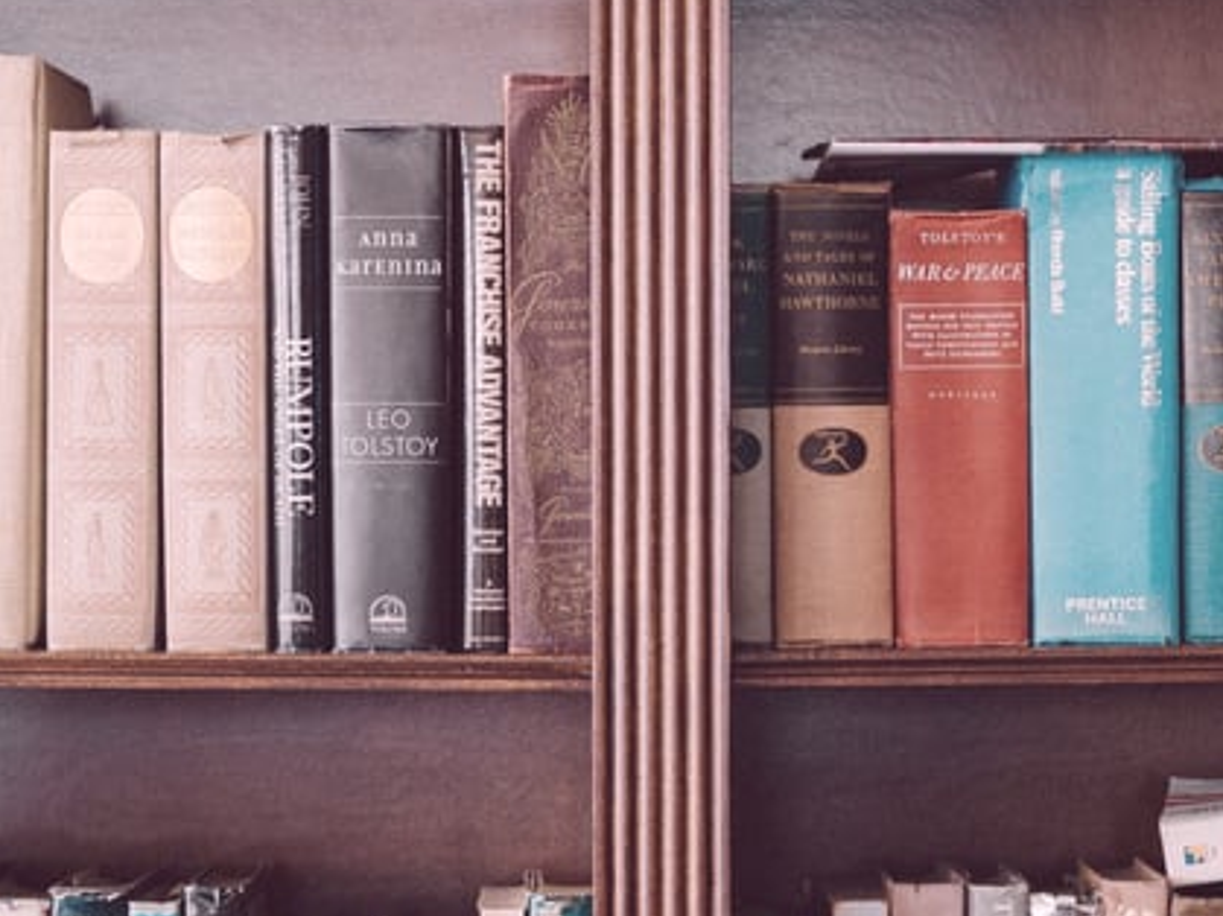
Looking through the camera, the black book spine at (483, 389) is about 1.3 m away.
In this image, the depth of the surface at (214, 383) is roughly 1.3 m.
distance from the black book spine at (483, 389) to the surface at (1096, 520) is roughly 0.3 m
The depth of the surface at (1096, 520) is 1.3 m.
